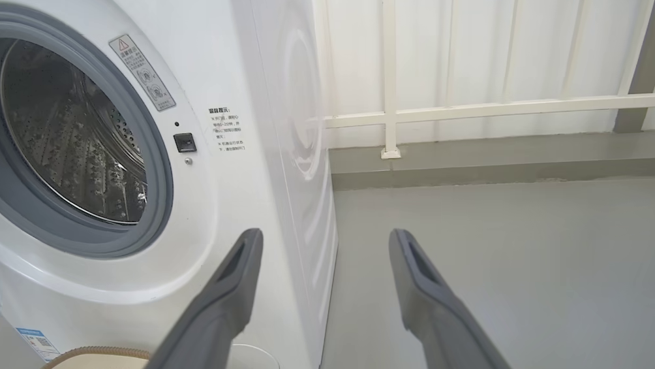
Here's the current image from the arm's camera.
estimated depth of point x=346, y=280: 0.76 metres.
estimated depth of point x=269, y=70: 0.34 metres.
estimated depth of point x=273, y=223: 0.37 metres.
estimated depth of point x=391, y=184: 1.10 metres.
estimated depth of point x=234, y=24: 0.27 metres.
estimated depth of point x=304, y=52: 0.49 metres.
